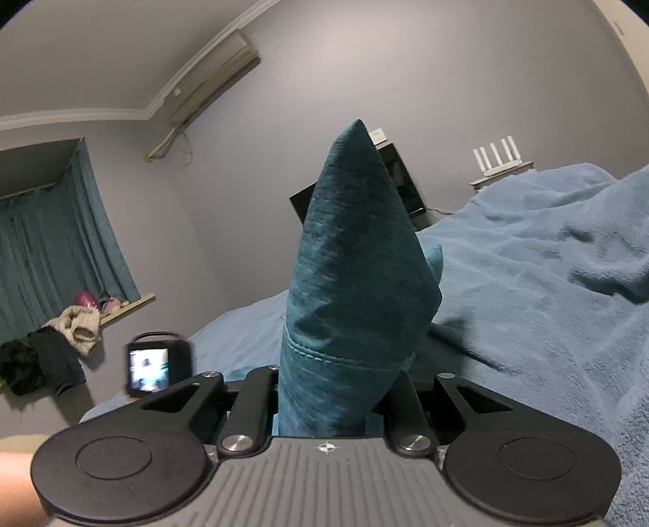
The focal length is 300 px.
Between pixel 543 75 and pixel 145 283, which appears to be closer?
pixel 543 75

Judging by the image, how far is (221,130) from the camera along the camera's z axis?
2.148 m

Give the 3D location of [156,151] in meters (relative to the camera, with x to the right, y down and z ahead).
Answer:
(-1.655, -1.263, 2.344)

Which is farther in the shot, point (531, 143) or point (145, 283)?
point (145, 283)

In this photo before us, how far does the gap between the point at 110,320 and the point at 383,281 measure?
2.217 m

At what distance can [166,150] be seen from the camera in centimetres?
238.7

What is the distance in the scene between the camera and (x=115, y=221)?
1.921 m

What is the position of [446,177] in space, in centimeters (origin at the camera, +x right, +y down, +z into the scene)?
(75.3, -69.1, 177.1)

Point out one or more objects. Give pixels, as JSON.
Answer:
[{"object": "teal garment", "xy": [353, 264]}, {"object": "curtained window", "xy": [52, 239]}]

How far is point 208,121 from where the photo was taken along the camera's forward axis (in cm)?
215.8

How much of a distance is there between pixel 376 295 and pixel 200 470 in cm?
5.4

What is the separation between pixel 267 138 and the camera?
2.055 metres

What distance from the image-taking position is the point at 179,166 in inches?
93.60

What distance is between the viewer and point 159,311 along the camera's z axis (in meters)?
2.045

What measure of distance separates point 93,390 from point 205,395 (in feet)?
6.642

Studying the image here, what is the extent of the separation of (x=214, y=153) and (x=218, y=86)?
60.4cm

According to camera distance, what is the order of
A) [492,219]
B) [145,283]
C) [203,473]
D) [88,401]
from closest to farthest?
[203,473]
[492,219]
[88,401]
[145,283]

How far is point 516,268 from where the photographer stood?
328 mm
